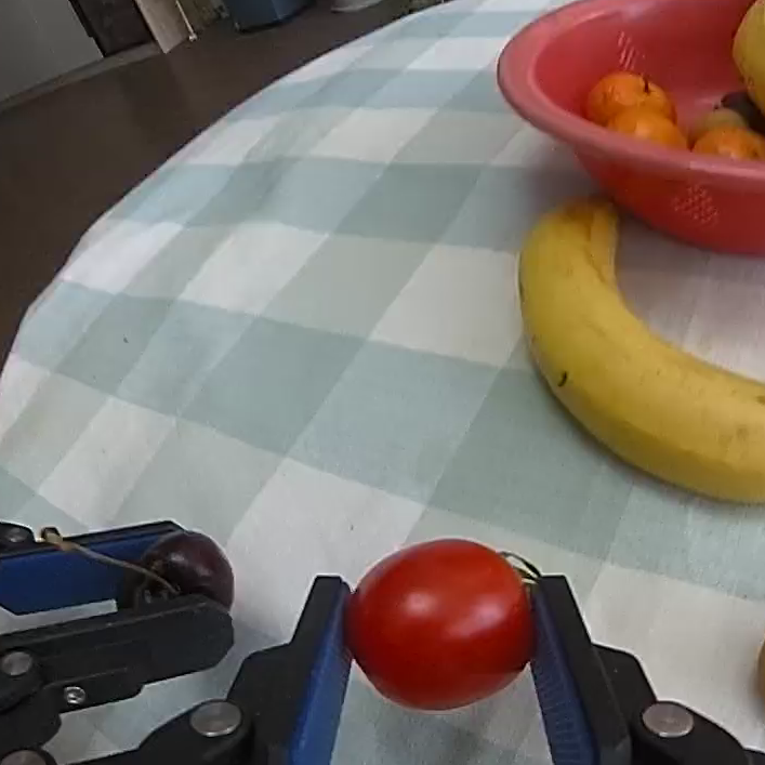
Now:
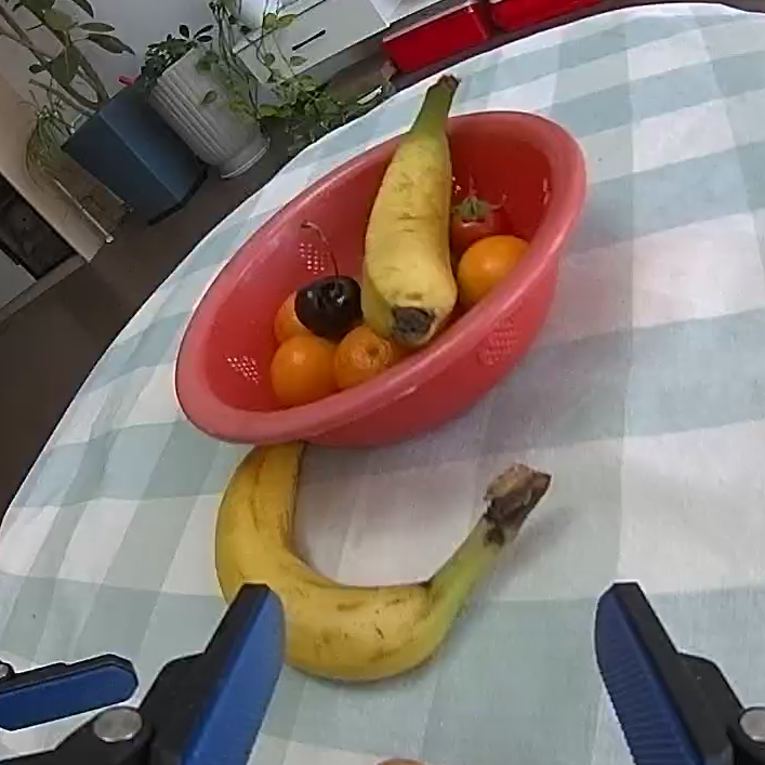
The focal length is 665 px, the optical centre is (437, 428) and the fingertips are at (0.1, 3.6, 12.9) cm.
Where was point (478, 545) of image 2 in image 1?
out of view
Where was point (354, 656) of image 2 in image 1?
out of view
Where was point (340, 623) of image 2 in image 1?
[761, 418]
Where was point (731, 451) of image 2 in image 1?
out of view
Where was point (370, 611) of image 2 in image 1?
out of view
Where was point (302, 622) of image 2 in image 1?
[705, 405]
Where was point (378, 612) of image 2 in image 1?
out of view
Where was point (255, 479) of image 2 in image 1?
[587, 233]
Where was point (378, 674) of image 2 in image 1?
out of view
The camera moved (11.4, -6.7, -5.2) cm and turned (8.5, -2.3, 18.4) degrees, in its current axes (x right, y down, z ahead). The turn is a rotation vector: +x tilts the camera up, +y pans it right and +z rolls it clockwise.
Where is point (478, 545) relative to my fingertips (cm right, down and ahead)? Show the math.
In image 1: out of view, so can't triangulate
Depth ≈ 20.1 cm
Right of the camera = (x - centre x) × depth / focal length = (478 - 437) × 20.1 / 665 = 1.2 cm
Down from the camera = (y - centre y) × depth / focal length = (545 - 428) × 20.1 / 665 = 3.5 cm
Offset = (right, down, depth) - fingertips = (1.2, 3.5, 20.1) - (0.1, 3.6, 12.9) = (1.1, -0.1, 7.2) cm
Would closing now pinch that exact spot? no
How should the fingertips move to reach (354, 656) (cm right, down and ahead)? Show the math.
In image 1: out of view, so can't triangulate
Depth ≈ 19.3 cm
Right of the camera ≈ -2.5 cm
Down from the camera ≈ 6.9 cm
Offset = (right, down, depth) - fingertips = (-2.5, 6.9, 19.3) - (0.1, 3.6, 12.9) = (-2.6, 3.3, 6.4) cm
Would closing now pinch that exact spot? no
